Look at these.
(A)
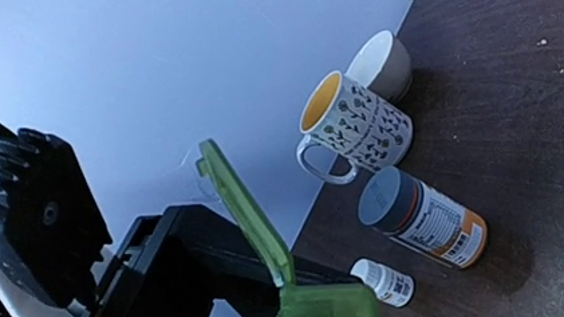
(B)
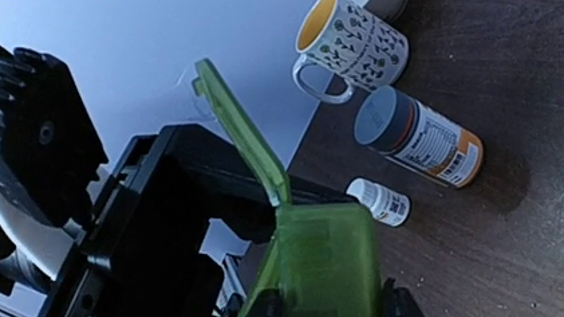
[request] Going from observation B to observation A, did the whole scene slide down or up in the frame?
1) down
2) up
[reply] 1)
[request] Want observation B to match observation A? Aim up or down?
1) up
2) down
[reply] 1)
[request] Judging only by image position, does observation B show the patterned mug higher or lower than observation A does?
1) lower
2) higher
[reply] 2)
